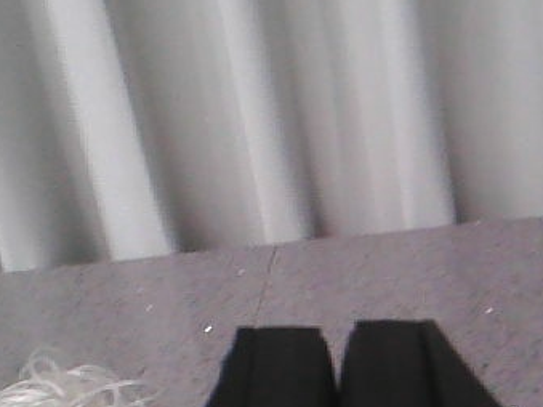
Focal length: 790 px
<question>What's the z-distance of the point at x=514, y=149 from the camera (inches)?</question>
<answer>27.9 in</answer>
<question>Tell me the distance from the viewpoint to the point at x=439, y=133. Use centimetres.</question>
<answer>69.0 cm</answer>
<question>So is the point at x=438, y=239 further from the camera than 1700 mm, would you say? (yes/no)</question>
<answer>no</answer>
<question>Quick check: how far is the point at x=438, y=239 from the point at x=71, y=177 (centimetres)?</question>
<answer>36.1 cm</answer>
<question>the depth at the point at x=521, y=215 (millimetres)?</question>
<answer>733 mm</answer>
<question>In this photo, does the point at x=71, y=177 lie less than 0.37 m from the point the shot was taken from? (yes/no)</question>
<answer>no</answer>
